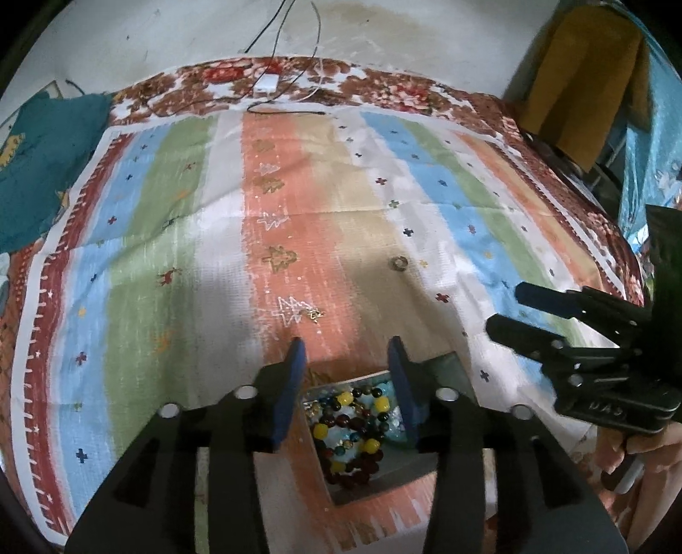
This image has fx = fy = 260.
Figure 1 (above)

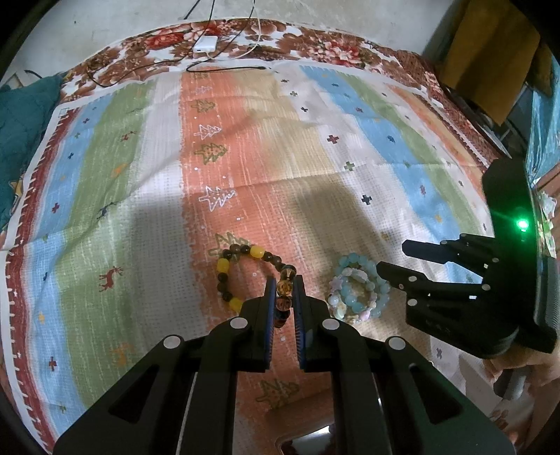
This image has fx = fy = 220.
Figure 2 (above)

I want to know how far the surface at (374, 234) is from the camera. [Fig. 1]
36.0 centimeters
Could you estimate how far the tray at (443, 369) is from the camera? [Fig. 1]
20.1 centimeters
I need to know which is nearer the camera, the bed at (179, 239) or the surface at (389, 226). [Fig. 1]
The bed at (179, 239)
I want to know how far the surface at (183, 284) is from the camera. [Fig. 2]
18.7 centimeters
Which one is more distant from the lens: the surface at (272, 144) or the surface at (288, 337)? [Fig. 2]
The surface at (272, 144)
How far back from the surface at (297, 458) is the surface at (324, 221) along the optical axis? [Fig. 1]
16.5 centimeters
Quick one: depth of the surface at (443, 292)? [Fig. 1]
32.8 centimeters
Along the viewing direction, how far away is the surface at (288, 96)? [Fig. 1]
59.8 centimeters
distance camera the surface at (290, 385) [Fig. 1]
9.0 centimeters
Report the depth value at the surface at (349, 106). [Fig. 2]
40.0 centimeters
